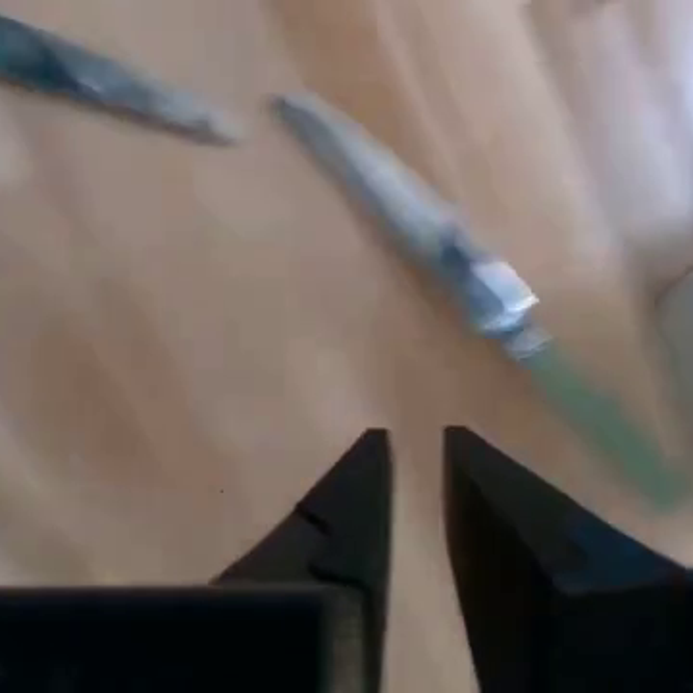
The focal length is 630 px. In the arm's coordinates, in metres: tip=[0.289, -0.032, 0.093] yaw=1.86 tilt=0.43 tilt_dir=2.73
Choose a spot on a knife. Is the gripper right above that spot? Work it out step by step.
Knife: pixel (489, 289)
Going straight down, the gripper lands at: (299, 390)
Gap right in the picture ≈ 0.073 m
Gap up in the picture ≈ 0.036 m
Picture right, in the arm's axes = (cos(yaw), sin(yaw)) = (cos(1.86), sin(1.86)) = (-0.285, 0.958)
Picture up, in the arm's axes = (-sin(yaw), cos(yaw)) = (-0.958, -0.285)
Move = gap right × picture right + gap up × picture up = 0.073 × (-0.285, 0.958) + 0.036 × (-0.958, -0.285) = (-0.055, 0.060) m
Goal = tip + move = (0.289, -0.032) + (-0.055, 0.060) = (0.234, 0.028) m
Length of the move = √((-0.055)² + 0.060²) = 0.081 m
Lined up (within 0.02 m)? 0.081 ≥ 0.02, so no
